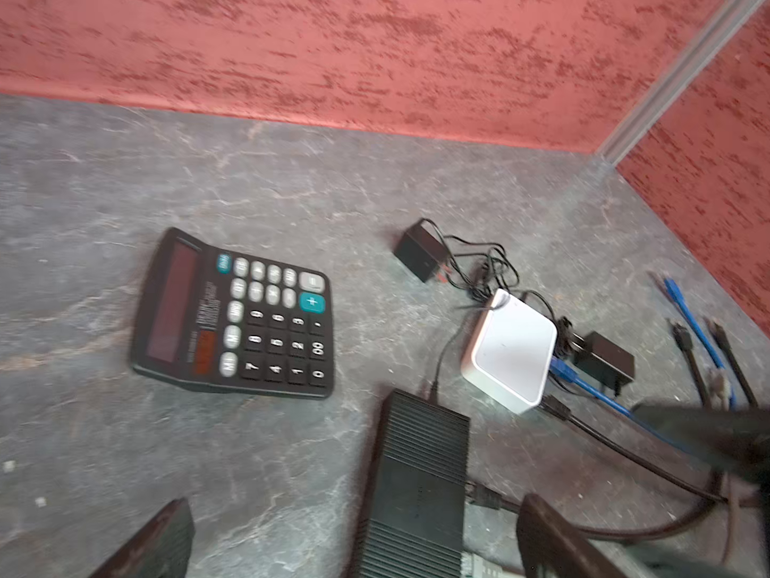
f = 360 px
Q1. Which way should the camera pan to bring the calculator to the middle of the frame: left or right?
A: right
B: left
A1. B: left

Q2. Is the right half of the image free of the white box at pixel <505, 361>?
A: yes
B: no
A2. B: no

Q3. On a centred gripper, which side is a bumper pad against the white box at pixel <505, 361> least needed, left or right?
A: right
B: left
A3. B: left

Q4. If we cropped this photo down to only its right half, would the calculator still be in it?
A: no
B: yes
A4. A: no

